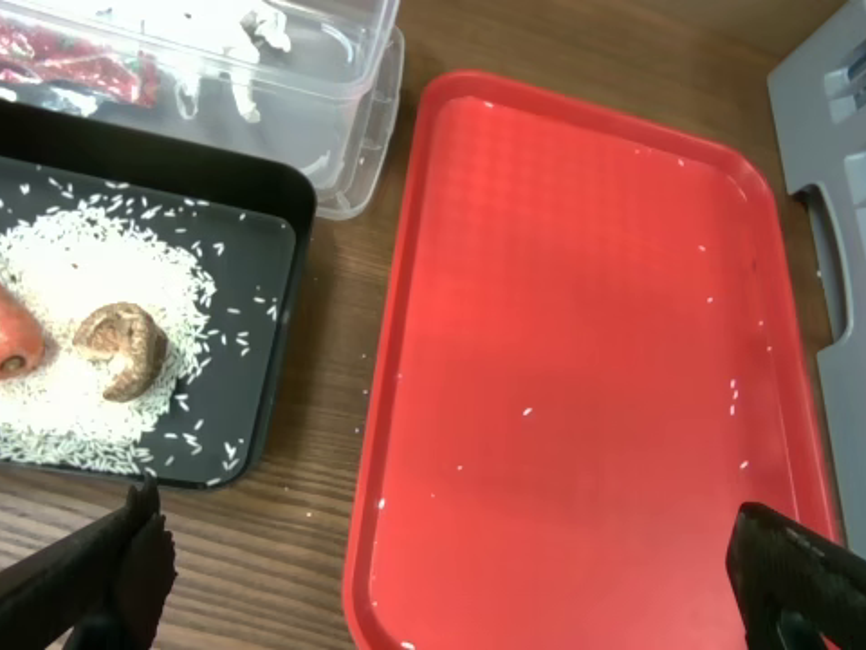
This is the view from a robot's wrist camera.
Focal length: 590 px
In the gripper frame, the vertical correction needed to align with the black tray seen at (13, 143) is 22 millimetres up.
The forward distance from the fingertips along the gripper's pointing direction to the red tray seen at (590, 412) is 236 millimetres.
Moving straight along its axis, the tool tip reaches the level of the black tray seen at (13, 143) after 264 millimetres.
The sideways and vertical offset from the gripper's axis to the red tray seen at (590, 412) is 89 millimetres right and 137 millimetres down.
